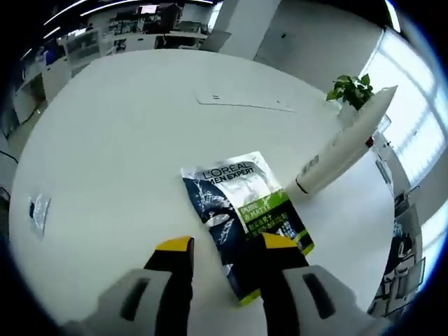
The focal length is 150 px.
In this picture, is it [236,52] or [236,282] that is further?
[236,52]

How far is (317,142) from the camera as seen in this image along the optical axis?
0.32 m

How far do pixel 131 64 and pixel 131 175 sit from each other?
1.536 ft

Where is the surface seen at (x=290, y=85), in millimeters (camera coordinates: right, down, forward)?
(339, -438, 636)

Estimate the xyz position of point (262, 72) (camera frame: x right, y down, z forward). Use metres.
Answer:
(0.180, -0.473, 0.604)

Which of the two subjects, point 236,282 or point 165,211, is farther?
point 165,211

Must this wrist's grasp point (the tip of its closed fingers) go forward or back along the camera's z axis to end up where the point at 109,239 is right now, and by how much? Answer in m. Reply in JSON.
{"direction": "back", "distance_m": 0.027}

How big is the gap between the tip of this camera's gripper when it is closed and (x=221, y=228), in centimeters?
1.4

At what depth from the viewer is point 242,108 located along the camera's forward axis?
0.30m

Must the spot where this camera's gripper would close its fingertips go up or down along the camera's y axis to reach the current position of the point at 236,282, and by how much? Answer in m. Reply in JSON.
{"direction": "down", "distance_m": 0.055}

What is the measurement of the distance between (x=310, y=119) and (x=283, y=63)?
2.76 metres

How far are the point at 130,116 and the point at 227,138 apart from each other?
165 mm

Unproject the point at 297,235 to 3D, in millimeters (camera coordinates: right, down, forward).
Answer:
(86, 82, 151)

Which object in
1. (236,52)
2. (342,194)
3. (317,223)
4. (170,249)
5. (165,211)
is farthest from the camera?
(236,52)

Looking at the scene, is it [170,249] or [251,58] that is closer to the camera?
[170,249]

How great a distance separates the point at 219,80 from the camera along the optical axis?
36.5 centimetres

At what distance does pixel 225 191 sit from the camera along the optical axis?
0.530 ft

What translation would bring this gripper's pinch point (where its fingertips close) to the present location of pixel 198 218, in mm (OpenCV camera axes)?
(-26, 0, 17)

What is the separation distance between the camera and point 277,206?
0.17m

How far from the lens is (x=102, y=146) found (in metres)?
0.15

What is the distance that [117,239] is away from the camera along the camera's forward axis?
0.330ft

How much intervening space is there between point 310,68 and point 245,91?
2.50 meters

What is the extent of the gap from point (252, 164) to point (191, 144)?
8.6 cm

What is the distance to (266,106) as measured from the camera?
0.34m

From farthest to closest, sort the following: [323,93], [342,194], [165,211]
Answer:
[323,93], [342,194], [165,211]

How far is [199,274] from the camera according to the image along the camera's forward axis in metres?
0.11

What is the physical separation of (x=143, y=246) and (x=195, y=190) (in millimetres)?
81
